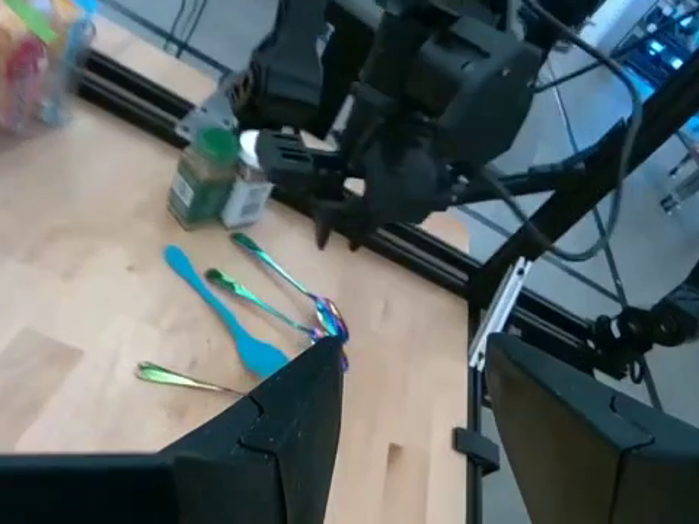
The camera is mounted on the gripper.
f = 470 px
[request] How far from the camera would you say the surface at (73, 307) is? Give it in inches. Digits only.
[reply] 15.8
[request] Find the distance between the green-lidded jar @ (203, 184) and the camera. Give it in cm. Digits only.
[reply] 46.7
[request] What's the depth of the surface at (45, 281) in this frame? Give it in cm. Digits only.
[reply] 40.6
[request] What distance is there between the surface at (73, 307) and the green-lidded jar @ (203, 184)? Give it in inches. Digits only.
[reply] 6.2
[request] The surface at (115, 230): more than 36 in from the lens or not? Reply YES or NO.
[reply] NO.
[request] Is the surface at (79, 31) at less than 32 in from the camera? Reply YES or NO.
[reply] YES.
